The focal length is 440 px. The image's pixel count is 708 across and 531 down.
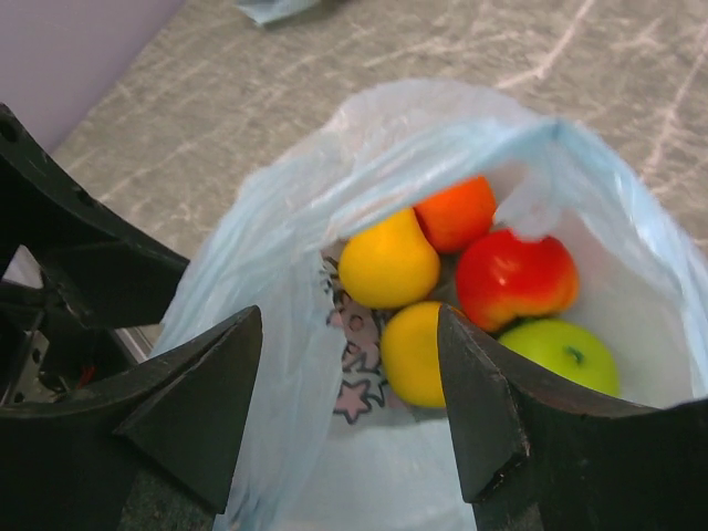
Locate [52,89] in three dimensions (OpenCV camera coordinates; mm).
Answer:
(-396, -223, 549)

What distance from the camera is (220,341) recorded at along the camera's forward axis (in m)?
0.111

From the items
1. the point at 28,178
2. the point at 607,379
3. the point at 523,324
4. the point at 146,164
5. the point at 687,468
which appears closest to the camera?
the point at 687,468

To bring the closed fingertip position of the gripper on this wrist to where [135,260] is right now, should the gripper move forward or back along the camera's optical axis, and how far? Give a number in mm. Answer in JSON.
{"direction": "forward", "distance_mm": 24}

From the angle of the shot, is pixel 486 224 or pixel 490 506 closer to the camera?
pixel 490 506

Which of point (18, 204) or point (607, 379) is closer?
point (18, 204)

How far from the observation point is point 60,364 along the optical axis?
0.421 metres

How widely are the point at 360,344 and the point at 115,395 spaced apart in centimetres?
28.2

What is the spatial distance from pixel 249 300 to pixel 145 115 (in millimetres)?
498

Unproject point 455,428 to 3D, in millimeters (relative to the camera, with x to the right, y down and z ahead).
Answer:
(26, 46, 121)

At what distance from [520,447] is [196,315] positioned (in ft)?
0.363

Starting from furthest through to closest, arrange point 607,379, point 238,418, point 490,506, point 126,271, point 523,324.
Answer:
point 523,324, point 607,379, point 126,271, point 238,418, point 490,506

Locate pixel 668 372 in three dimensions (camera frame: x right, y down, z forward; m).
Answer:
(0.212, 0.075, 0.298)

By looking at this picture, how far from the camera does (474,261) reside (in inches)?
11.91

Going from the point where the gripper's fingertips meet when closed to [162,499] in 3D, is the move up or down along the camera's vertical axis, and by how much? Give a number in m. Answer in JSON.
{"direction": "down", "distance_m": 0.025}

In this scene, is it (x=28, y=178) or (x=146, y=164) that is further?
(x=146, y=164)

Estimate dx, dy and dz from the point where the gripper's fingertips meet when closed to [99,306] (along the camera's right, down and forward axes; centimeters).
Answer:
(-10.9, 0.0, 3.8)

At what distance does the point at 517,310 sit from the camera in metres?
0.284

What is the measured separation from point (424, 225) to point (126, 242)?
217 millimetres

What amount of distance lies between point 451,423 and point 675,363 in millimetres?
260

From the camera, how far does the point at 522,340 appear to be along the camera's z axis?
27.5cm

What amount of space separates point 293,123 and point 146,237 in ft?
1.047

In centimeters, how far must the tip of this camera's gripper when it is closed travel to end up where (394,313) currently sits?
20.8

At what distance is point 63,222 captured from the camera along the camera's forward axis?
15.8 cm

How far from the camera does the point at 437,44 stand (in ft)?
1.440

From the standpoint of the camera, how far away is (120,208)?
51.0cm

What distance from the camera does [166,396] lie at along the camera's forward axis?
8.0 centimetres
